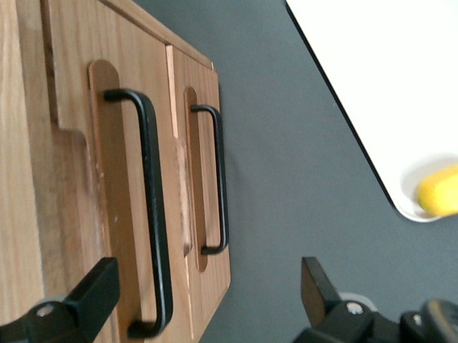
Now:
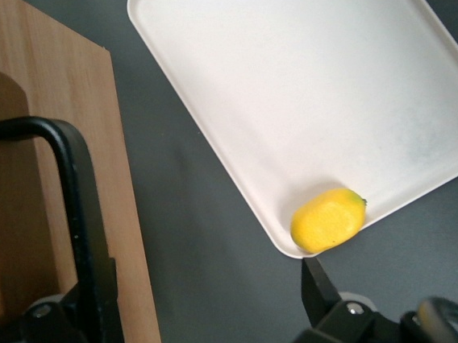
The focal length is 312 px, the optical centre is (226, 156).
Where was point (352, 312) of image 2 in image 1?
on the gripper
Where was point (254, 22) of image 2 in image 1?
[401, 5]
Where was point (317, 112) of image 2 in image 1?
[451, 93]
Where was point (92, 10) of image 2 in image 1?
out of view
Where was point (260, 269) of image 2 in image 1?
[374, 228]
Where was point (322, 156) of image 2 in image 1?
[450, 133]
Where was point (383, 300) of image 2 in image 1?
out of view
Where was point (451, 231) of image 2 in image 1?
out of view
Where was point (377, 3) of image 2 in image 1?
out of view
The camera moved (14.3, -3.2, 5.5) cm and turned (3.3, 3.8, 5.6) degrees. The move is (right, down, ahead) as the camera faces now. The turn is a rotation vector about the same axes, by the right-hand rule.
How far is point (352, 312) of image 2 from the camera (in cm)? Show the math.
Same point in image 1: it moves with the camera, so can't triangulate
Depth ≈ 9.3 cm
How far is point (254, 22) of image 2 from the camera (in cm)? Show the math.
Same point in image 1: (401, 5)
Lens distortion: small
Without the rotation = (401, 5) rotated by (-3.3, -3.8, -5.6) degrees = (357, 17)
Parallax in x = 357 - 254 = 103 px
Pixels from centre = 357 - 226 = 131 px
Depth = (focal length · move right - pixels from centre · move ahead) / parallax = (312 · 14.3 - 131 · 5.5) / 103 = (4461.6 - 720.5) / 103 = 3741.1 / 103 = 36.3 cm
